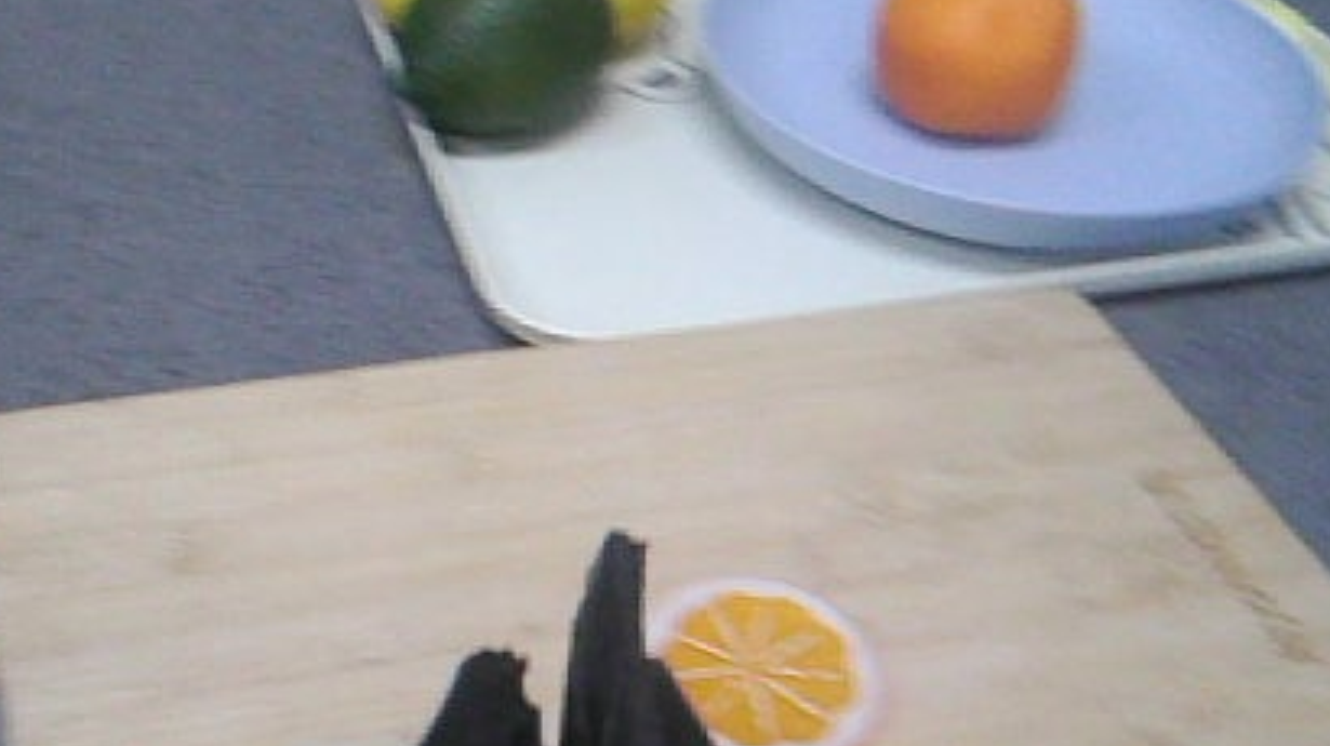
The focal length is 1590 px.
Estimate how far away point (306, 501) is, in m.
0.41
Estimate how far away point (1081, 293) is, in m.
0.51
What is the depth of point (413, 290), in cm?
51.0
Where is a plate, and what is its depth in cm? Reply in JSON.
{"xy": [1195, 115], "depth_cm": 61.8}
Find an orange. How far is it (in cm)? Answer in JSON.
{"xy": [978, 40], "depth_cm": 54.9}
